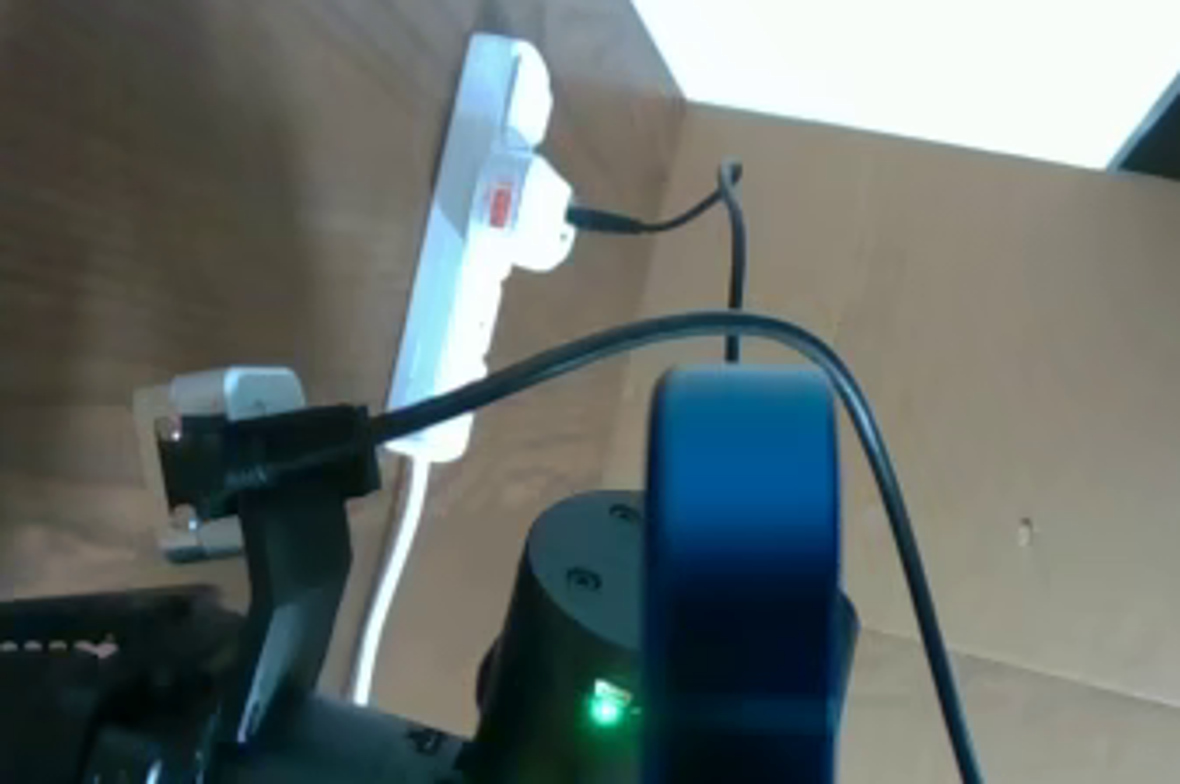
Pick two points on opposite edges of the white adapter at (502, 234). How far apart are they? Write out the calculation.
Real size ≈ 6.6 cm
Endpoints: (427, 218), (564, 248)
Size in pixels = √((564 - 427)² + (248 - 218)²) = 140 px
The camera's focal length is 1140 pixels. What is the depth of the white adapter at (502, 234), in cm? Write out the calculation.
Distance from the camera = focal length × real size / size in pixels = 1140 × 6.6 / 140 = 53.7 cm
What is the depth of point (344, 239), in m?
0.469
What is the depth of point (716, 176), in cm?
96.7
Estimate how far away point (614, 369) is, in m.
0.924
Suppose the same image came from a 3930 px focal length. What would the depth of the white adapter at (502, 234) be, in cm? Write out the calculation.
Distance from the camera = focal length × real size / size in pixels = 3930 × 6.6 / 140 = 185.3 cm
